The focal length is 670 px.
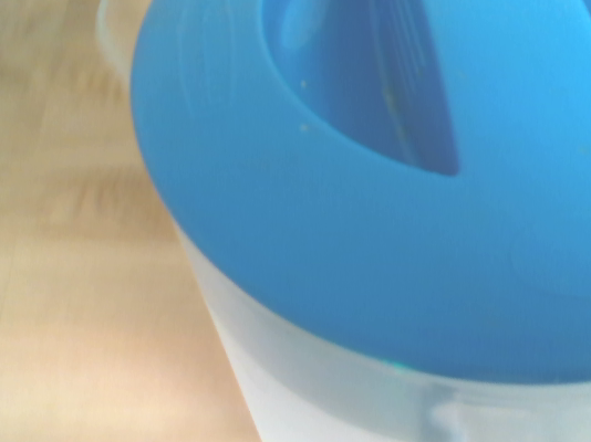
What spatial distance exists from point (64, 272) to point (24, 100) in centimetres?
13.0

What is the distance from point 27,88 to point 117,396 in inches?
8.69

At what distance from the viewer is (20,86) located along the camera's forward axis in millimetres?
465

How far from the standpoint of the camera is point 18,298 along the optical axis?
409 millimetres

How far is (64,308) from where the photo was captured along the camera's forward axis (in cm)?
40.7

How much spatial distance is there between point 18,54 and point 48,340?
20.7cm

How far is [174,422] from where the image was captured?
1.244 ft

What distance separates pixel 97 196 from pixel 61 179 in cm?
2.7

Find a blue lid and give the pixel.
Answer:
[321,238]

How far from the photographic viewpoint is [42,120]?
0.455 meters

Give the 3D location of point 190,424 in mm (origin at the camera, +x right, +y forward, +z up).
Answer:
(-57, 378, -112)

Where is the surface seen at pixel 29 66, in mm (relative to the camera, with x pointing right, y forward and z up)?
(-184, 471, 107)

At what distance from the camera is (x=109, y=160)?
444mm

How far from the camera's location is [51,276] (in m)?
0.414

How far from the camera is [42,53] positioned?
47.5 cm
